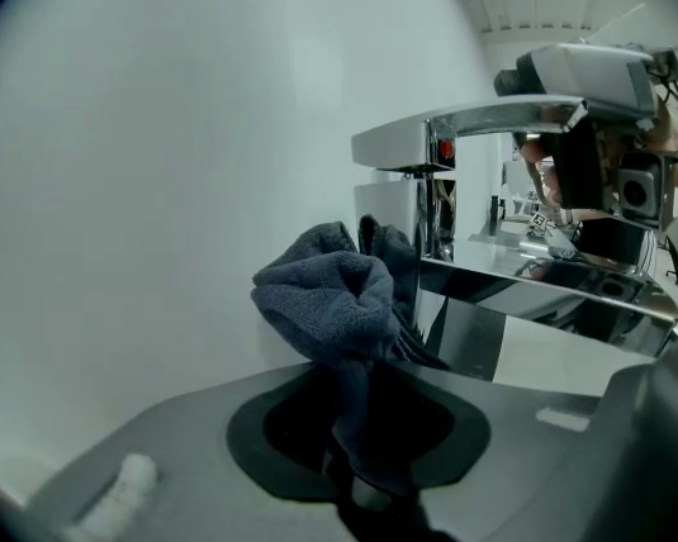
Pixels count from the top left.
greater camera distance (pixel 341,118, pixel 250,174) ... Pixel 341,118
greater camera distance (pixel 335,166, the dark blue cloth at 328,296) ... Pixel 335,166
greater camera distance (pixel 175,215, pixel 245,256) ... Pixel 245,256
distance the dark blue cloth at 328,296 to pixel 175,215 ... 9.0 cm
depth to pixel 199,315 ... 10.0 cm
d(pixel 245,256, pixel 199,315) ... 4.6 cm
pixel 250,174–pixel 341,118 distance ... 9.3 cm
